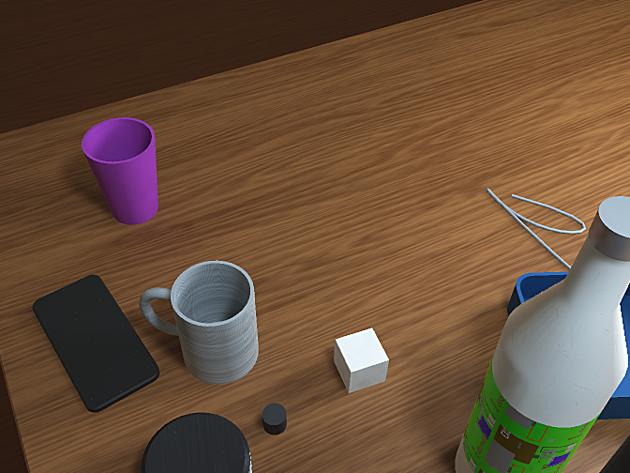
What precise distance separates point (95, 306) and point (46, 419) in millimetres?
117

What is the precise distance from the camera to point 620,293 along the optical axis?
0.378 metres

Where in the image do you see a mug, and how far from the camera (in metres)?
(211, 303), 0.644 metres

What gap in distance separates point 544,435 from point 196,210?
0.455 metres

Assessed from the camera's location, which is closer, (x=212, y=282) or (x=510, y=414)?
(x=510, y=414)

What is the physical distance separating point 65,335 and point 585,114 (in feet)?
2.239

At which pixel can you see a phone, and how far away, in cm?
[95, 343], 64.2 cm

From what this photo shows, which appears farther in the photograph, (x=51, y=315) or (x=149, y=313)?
(x=51, y=315)

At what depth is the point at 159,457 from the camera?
0.541 meters

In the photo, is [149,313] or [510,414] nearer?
[510,414]

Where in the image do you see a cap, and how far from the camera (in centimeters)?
(274, 419), 58.4 centimeters

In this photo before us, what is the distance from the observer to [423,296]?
0.697 metres

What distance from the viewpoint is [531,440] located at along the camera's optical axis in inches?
18.04

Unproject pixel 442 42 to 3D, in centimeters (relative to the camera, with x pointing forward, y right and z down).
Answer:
(101.1, 18.6, -28.1)

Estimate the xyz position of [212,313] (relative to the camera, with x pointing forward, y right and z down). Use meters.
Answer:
(0.656, -0.097, 0.073)

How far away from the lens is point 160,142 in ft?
2.789

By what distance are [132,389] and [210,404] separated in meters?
0.070

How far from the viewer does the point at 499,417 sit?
467 millimetres

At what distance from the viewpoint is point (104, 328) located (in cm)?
65.4

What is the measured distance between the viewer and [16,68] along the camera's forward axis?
201.9 centimetres
